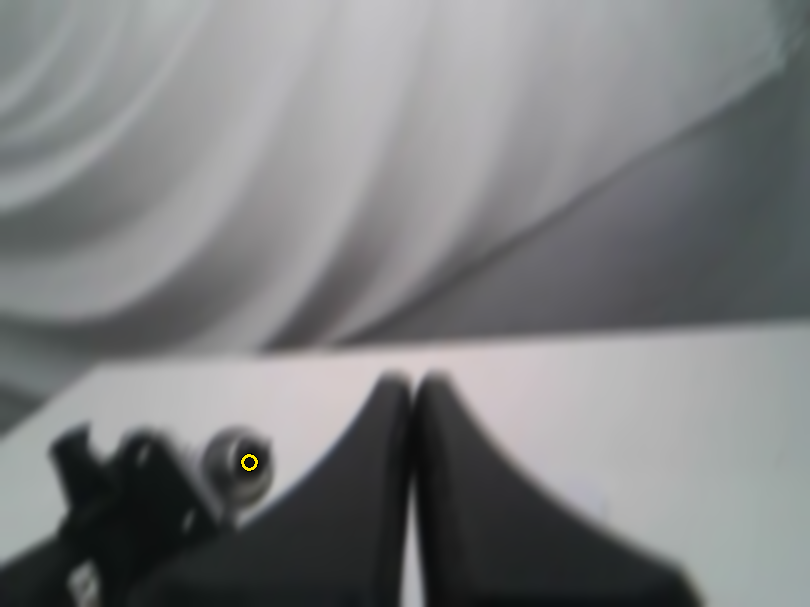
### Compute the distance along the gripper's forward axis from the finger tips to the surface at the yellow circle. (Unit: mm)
273

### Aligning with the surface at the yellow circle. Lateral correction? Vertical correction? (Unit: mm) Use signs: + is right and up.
[-108, -206]

